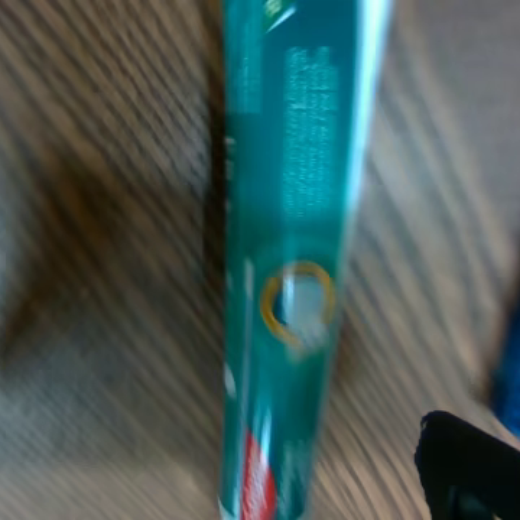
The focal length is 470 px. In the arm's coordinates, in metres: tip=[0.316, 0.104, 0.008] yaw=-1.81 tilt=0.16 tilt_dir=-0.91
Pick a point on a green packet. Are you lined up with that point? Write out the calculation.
Green packet: at (304, 44)
Going straight down, the gripper lands at: (182, 380)
Offset right in the image ~ 0.020 m
Offset up in the image ~ 0.072 m
Image right, in the arm's axes = (cos(yaw), sin(yaw)) = (cos(-1.81), sin(-1.81)) = (-0.237, -0.972)
Image up, in the arm's axes = (-sin(yaw), cos(yaw)) = (0.972, -0.237)
Move = offset right * image right + offset up * image up = 0.020 * (-0.237, -0.972) + 0.072 * (0.972, -0.237) = (0.065, -0.037) m
Goal = tip + move = (0.316, 0.104) + (0.065, -0.037) = (0.381, 0.067) m
Length of the move = sqrt(0.065**2 + (-0.037)**2) = 0.075 m
Lined up (within 0.02 m)? 0.075 >= 0.02, so no
